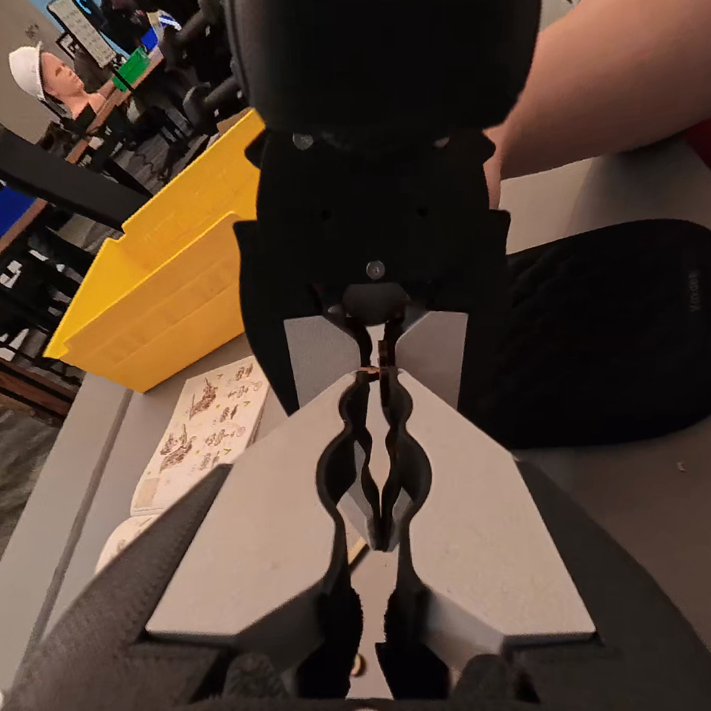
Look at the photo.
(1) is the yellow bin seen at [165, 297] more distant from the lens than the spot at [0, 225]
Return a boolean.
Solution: false
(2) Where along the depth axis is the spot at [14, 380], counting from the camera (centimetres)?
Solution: Depth: 229.0 cm.
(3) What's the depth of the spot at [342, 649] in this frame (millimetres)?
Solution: Estimated at 215 mm.
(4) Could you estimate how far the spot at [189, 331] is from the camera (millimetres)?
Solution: The spot at [189, 331] sits about 479 mm away.
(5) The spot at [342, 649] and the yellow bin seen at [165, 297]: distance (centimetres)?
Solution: Close to 34.5 cm.
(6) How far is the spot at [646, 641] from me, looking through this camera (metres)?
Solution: Maybe 0.056 m.
